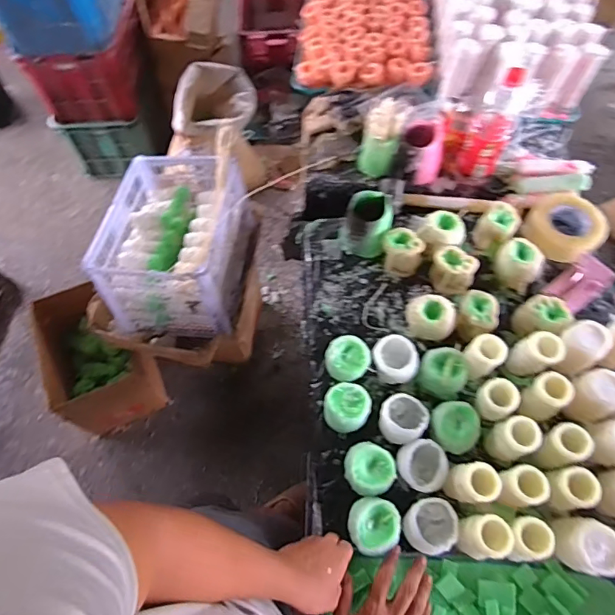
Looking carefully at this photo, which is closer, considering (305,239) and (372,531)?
(372,531)

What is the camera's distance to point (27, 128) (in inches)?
77.77

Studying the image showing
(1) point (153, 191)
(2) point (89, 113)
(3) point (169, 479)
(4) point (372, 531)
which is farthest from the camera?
(2) point (89, 113)

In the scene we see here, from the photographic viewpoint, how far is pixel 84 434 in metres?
1.443

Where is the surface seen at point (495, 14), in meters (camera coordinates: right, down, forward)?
(0.409, -0.640, 1.028)

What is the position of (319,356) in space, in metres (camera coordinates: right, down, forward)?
(0.020, 0.090, 0.854)

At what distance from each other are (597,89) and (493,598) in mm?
2256

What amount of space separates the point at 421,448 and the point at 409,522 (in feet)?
0.355

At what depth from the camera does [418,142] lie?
0.953m

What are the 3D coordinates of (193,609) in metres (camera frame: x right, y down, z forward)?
(-0.104, 0.275, 0.423)

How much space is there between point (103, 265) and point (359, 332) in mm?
606

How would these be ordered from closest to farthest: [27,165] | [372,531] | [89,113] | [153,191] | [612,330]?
[372,531] → [612,330] → [153,191] → [89,113] → [27,165]

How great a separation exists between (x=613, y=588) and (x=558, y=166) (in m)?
0.743

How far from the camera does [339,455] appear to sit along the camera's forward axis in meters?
0.771

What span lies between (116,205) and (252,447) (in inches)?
32.02

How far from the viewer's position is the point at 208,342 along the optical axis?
3.695 feet

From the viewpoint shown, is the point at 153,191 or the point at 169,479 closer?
the point at 153,191

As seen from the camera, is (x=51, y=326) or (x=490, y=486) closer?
(x=490, y=486)

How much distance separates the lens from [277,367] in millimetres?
1504

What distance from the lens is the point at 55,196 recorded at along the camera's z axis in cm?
184.5

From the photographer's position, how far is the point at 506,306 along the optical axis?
90.0 centimetres

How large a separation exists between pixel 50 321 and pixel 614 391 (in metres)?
1.388

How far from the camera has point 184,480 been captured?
4.515ft
